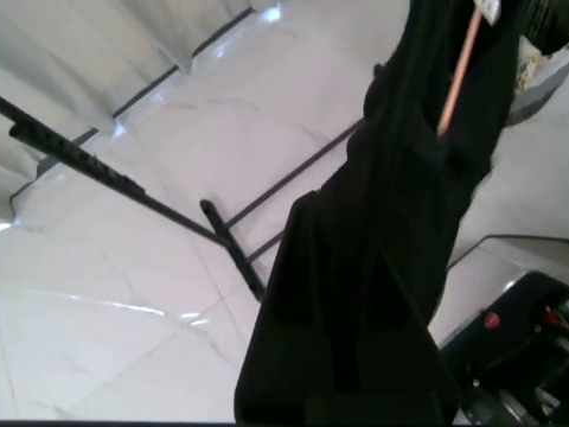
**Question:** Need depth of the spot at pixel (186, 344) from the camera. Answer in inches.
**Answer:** The distance from the camera to the spot at pixel (186, 344) is 44.9 in.

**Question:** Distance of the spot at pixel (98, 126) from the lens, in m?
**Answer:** From the lens, the spot at pixel (98, 126) is about 1.484 m away.

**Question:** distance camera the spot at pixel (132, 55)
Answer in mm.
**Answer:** The camera sees the spot at pixel (132, 55) at a depth of 1414 mm.

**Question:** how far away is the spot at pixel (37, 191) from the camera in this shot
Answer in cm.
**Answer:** The z-distance from the camera to the spot at pixel (37, 191) is 154.8 cm.

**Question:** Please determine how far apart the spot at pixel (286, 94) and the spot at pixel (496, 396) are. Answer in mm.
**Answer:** distance from the spot at pixel (286, 94) to the spot at pixel (496, 396) is roughly 1064 mm

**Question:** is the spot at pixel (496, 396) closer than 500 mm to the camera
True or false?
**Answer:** false

